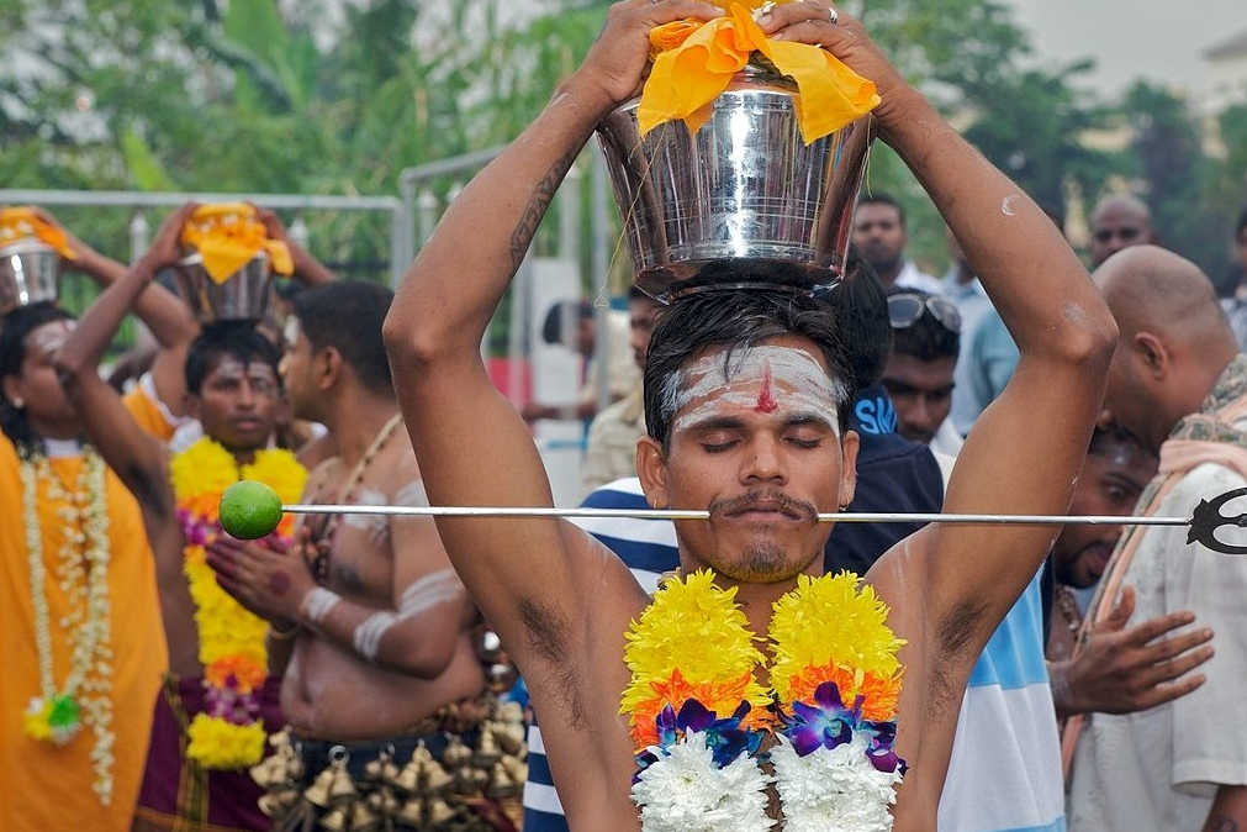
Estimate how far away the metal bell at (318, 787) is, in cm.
512.1
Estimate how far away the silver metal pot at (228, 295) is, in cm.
668.8
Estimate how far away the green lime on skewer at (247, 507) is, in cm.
273.6
